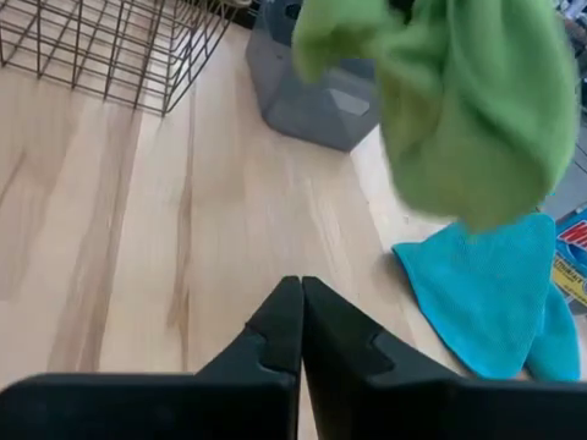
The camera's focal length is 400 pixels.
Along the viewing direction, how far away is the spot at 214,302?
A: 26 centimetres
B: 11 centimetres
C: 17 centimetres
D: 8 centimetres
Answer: A
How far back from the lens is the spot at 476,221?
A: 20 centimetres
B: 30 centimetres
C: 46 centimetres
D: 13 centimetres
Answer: A
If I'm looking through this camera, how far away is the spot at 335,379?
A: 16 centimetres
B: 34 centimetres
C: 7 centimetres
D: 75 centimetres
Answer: C
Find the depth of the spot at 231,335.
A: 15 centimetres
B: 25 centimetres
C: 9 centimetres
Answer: B
